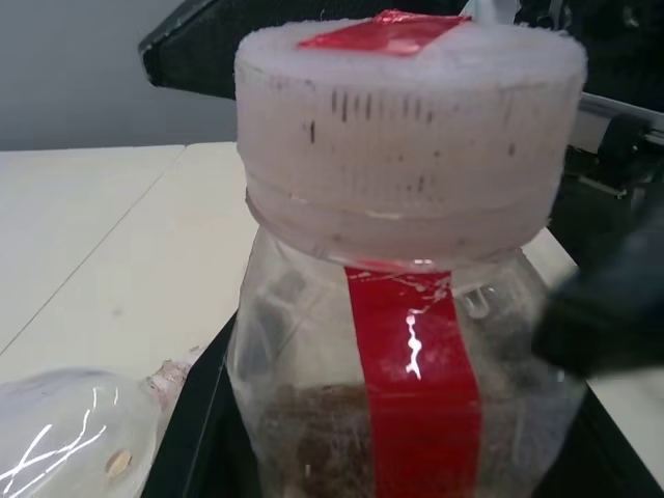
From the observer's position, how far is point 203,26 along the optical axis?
2.59 inches

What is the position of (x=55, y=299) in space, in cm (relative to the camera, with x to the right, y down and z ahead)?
(-20.9, 3.6, 30.6)

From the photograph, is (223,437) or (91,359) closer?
(223,437)

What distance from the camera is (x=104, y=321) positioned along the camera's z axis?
283 mm

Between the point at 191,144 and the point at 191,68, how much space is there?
536mm

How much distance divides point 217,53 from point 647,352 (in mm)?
80

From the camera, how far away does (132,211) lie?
0.416m

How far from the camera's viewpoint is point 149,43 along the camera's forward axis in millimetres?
65

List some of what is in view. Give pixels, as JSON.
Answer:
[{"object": "bottle", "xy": [399, 343]}]

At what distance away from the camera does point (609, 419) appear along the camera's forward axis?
2.59 inches

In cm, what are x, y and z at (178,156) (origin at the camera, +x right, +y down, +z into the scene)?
(-20.0, -12.6, 53.3)

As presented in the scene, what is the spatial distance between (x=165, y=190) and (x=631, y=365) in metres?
0.462

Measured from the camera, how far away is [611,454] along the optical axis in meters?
0.060

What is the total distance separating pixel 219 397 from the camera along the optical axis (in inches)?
2.43

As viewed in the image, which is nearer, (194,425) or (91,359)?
(194,425)

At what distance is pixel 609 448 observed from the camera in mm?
61

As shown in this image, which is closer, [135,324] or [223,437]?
[223,437]

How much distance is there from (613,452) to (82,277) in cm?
36.0
